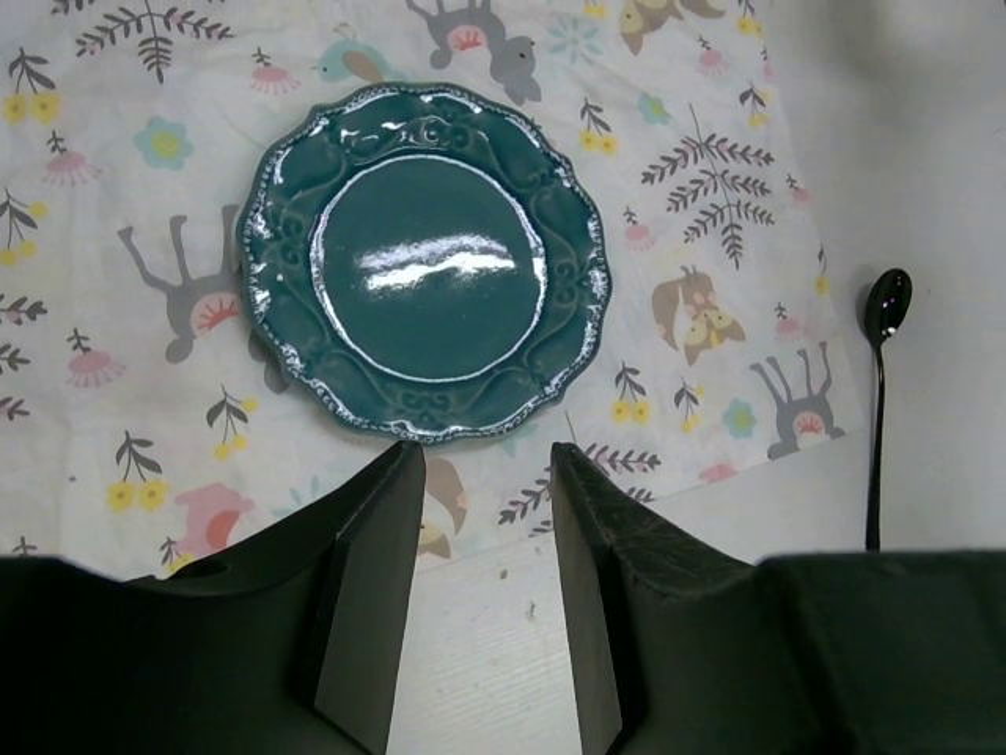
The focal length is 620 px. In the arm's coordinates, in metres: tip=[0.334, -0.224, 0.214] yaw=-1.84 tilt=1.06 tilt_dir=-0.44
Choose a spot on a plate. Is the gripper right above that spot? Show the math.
Plate: at (428, 279)
Where the gripper would land: (388, 466)
Error right in the image ≈ 0.019 m
Error up in the image ≈ 0.105 m
Image right, in the arm's axes = (cos(yaw), sin(yaw)) = (cos(-1.84), sin(-1.84)) = (-0.266, -0.964)
Image up, in the arm's axes = (-sin(yaw), cos(yaw)) = (0.964, -0.266)
Move = error right * image right + error up * image up = 0.019 * (-0.266, -0.964) + 0.105 * (0.964, -0.266) = (0.096, -0.046) m
Target = tip + move = (0.334, -0.224) + (0.096, -0.046) = (0.430, -0.270) m
Length of the move = sqrt(0.096^2 + (-0.046)^2) = 0.106 m
Lined up (within 0.02 m)? 0.106 >= 0.02, so no
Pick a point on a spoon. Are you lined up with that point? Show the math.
Spoon: at (888, 299)
Where the gripper would land: (388, 466)
Error right in the image ≈ 0.350 m
Error up in the image ≈ 0.118 m
Image right, in the arm's axes = (cos(yaw), sin(yaw)) = (cos(-1.84), sin(-1.84)) = (-0.266, -0.964)
Image up, in the arm's axes = (-sin(yaw), cos(yaw)) = (0.964, -0.266)
Move = error right * image right + error up * image up = 0.350 * (-0.266, -0.964) + 0.118 * (0.964, -0.266) = (0.021, -0.369) m
Target = tip + move = (0.334, -0.224) + (0.021, -0.369) = (0.355, -0.593) m
Length of the move = sqrt(0.021^2 + (-0.369)^2) = 0.370 m
Lined up (within 0.02 m)? 0.370 >= 0.02, so no
